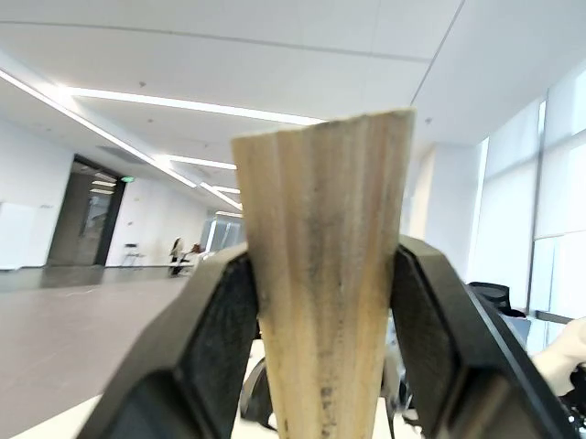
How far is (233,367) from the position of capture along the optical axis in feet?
0.23

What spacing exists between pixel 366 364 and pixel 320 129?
0.07m

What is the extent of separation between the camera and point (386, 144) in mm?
70

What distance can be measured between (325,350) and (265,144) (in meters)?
0.06

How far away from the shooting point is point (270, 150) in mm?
70

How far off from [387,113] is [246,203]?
4.3 cm

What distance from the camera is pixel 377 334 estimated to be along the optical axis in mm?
85

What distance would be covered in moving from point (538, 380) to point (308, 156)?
0.06 meters

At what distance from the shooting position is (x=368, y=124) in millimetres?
67

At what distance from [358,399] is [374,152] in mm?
78

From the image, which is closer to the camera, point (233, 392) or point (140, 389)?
point (140, 389)

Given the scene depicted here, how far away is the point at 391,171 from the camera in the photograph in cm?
7.2

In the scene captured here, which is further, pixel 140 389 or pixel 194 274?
pixel 194 274

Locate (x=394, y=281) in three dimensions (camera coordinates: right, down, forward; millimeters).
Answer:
(25, 14, 81)

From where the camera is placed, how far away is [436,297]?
6.1 centimetres

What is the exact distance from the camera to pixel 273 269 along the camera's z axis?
0.08 metres

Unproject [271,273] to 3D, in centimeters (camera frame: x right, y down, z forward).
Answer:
(-1.1, 1.1, 8.0)

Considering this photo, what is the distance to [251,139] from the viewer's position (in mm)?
71

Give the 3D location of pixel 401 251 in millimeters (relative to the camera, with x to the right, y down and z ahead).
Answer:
(26, 5, 78)
